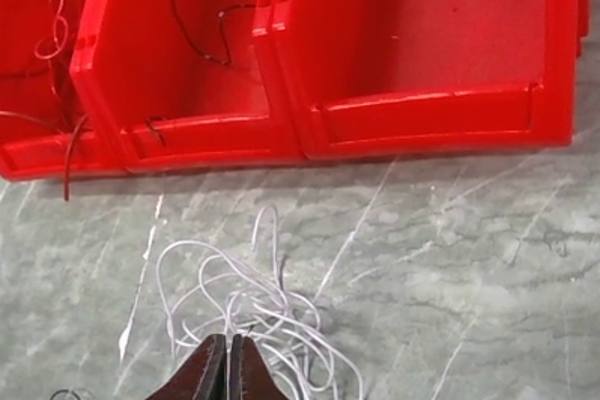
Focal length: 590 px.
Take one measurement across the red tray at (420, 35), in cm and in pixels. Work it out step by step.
Real size ~ 13.1 cm
Opposite edges: (256, 38), (581, 38)
Size in the image = 581 - 256 = 325 px
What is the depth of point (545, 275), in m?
0.256
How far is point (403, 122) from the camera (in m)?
0.266
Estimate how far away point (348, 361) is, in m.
0.291
